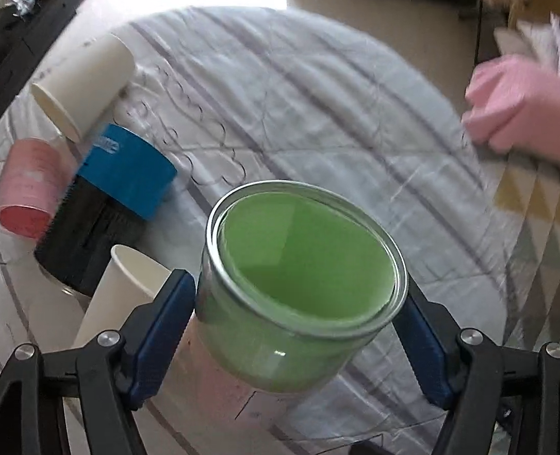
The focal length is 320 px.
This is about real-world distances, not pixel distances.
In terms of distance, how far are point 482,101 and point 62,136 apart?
0.808m

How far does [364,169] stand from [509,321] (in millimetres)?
567

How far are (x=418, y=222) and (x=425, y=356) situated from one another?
163mm

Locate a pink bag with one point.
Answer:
(557, 124)

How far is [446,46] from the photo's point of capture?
3.883 ft

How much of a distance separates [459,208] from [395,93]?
11.7 centimetres

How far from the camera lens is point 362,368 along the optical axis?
19.7 cm

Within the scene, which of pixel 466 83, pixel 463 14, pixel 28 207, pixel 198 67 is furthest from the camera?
pixel 463 14

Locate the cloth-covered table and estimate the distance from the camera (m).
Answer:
(294,97), 0.252 m

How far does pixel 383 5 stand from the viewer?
1.256 meters

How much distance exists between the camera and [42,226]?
0.197 m

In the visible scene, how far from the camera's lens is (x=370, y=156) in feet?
0.782

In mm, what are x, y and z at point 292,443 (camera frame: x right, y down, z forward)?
(7, 150, 182)

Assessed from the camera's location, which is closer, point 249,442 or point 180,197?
point 249,442

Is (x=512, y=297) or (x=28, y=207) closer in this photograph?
(x=28, y=207)

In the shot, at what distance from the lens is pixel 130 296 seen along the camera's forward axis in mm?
145

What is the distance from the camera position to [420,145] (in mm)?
241

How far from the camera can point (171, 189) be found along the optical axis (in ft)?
0.759

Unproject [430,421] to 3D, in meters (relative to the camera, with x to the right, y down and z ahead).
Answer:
(0.108, 0.147, 0.184)
